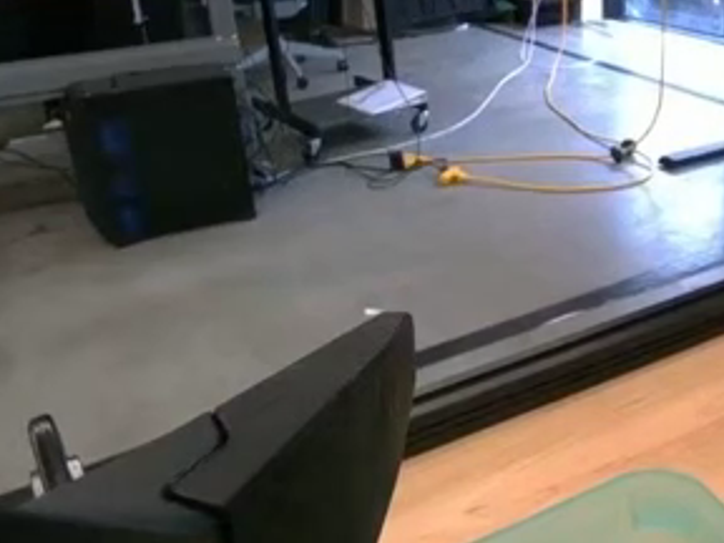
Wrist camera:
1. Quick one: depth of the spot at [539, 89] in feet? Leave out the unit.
13.0
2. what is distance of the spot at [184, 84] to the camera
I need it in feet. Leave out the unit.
8.4
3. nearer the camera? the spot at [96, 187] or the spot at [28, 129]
spot at [96, 187]
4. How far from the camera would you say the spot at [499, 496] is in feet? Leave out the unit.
1.1
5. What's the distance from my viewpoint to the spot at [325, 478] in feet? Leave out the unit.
0.3
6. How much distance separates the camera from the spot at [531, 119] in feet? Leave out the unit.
11.5
